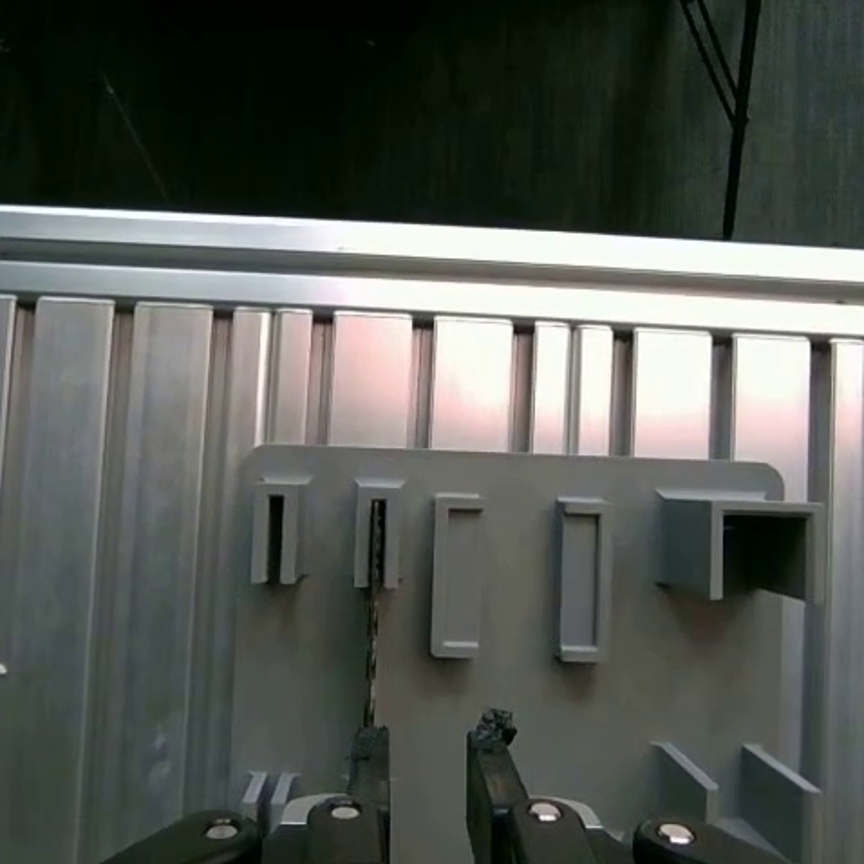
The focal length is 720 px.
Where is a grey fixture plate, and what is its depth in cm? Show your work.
Location: (539, 597)
Edge pixels: (236, 654), (780, 663)
Apparent size = √((780 - 236)² + (663 - 654)²) = 544 px
True size ≈ 20.7 cm
Depth = focal length · true size / apparent size = 720 · 20.7 / 544 = 27.4 cm
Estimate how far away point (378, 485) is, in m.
0.260
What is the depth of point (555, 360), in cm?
28.3
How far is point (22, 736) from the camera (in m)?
0.275
